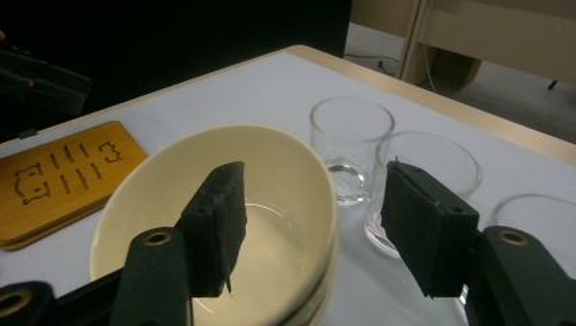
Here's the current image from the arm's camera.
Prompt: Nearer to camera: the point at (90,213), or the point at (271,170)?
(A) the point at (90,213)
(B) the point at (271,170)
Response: (B) the point at (271,170)

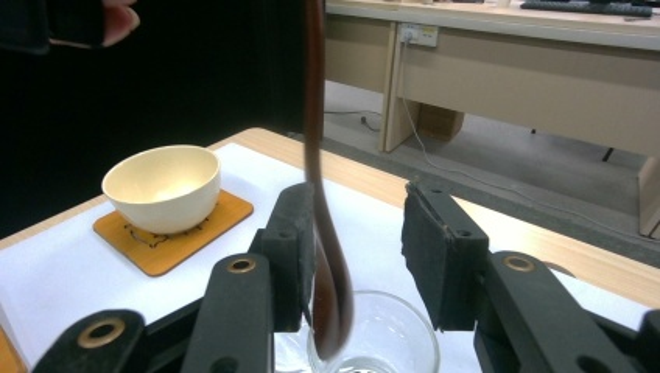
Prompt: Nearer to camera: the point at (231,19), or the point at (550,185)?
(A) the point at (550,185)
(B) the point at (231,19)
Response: (B) the point at (231,19)

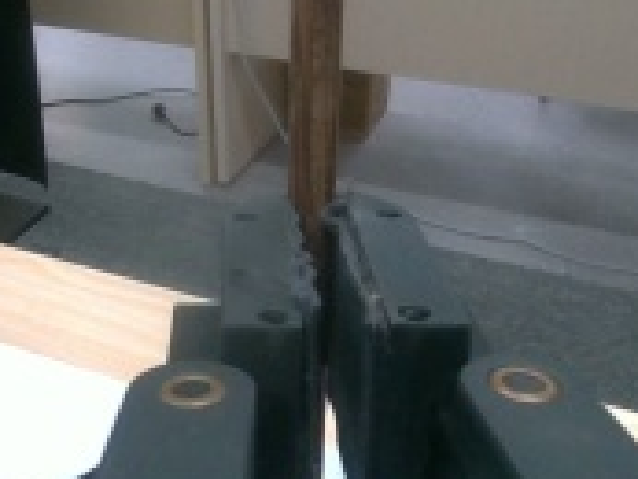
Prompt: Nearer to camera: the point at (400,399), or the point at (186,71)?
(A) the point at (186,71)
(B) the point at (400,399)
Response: (B) the point at (400,399)

